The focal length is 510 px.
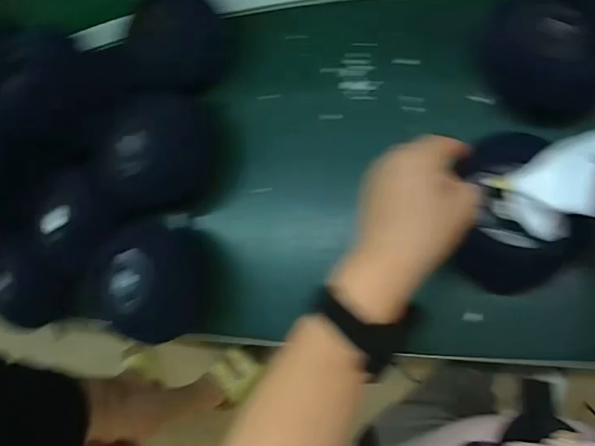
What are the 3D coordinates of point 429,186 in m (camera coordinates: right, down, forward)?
(0.090, -0.026, 0.339)

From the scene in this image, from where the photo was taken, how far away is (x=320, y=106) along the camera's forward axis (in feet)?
1.770

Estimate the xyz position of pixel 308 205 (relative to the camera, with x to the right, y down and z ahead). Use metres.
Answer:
(0.012, -0.019, 0.537)

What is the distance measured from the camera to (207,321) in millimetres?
535

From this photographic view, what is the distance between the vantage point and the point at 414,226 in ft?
1.083

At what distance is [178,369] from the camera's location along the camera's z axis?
56.10 inches

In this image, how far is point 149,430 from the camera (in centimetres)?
147.3

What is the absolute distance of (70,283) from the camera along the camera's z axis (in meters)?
0.578

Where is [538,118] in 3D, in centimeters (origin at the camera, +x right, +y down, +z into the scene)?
(23.6, -11.1, 45.8)

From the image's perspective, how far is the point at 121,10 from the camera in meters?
0.571

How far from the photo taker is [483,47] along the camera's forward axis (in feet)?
1.521

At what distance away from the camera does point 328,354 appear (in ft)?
1.037
